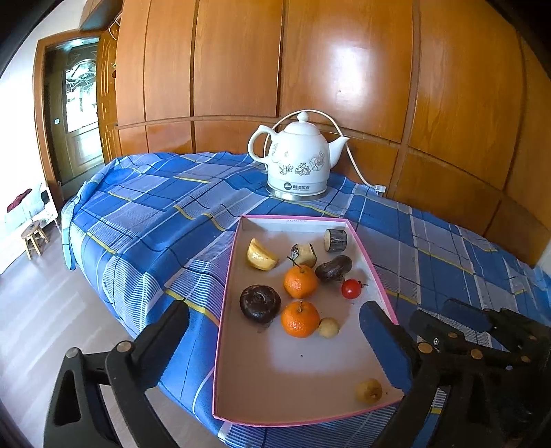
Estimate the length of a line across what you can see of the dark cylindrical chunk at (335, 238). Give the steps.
Physical size: about 3.6 cm
Edge pixels: (335, 228), (335, 252)
Size in the image = 252 - 228 = 24 px
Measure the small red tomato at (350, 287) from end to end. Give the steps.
Physical size: about 2.7 cm
Edge pixels: (345, 298), (356, 279)
Size in the image = sqrt((356 - 345)^2 + (298 - 279)^2) = 22 px
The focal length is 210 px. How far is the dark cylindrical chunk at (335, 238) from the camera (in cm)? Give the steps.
Depth = focal length * physical size / size in the image = 210 * 3.6 / 24 = 31.5 cm
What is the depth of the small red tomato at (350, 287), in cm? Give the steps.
Depth = focal length * physical size / size in the image = 210 * 2.7 / 22 = 25.8 cm
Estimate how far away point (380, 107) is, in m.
0.436
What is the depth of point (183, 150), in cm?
82.4
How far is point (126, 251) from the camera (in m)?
0.289
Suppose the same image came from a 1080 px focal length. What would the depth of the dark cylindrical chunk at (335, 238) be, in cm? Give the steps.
Depth = focal length * physical size / size in the image = 1080 * 3.6 / 24 = 162.0 cm
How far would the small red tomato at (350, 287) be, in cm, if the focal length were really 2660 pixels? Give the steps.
Depth = focal length * physical size / size in the image = 2660 * 2.7 / 22 = 326.5 cm
